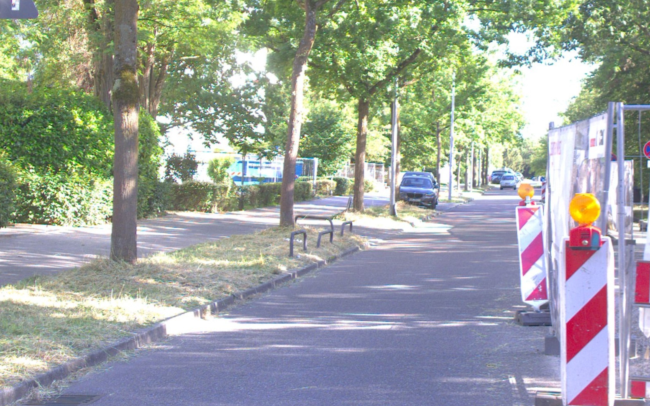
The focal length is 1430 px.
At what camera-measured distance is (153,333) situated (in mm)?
13607

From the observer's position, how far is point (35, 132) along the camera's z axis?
3251cm

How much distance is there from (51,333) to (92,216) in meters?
20.1

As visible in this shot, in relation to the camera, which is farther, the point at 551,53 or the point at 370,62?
the point at 551,53

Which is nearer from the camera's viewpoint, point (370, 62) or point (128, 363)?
point (128, 363)

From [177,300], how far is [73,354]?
476cm

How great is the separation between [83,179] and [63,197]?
596 mm

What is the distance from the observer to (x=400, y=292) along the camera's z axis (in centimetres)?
1973

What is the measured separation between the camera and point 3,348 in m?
11.6

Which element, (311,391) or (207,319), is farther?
(207,319)

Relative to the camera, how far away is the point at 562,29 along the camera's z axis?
43522 mm

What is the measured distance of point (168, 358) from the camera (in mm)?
12788

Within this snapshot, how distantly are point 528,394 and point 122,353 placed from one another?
3.89m

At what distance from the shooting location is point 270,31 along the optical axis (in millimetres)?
44280

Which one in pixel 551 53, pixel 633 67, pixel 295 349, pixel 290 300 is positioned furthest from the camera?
pixel 633 67

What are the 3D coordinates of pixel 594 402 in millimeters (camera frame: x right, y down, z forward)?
(1627, 1197, 8684)

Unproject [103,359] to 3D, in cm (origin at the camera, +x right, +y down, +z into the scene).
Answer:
(-185, 129, 1195)

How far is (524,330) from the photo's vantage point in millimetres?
14840

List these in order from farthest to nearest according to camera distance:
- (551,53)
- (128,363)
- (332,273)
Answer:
(551,53) → (332,273) → (128,363)

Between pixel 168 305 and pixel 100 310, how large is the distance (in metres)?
1.32

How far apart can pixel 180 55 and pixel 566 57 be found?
12.9m

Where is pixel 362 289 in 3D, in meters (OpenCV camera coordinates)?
(0.53, 1.21, 20.09)

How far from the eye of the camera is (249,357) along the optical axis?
12.7 metres
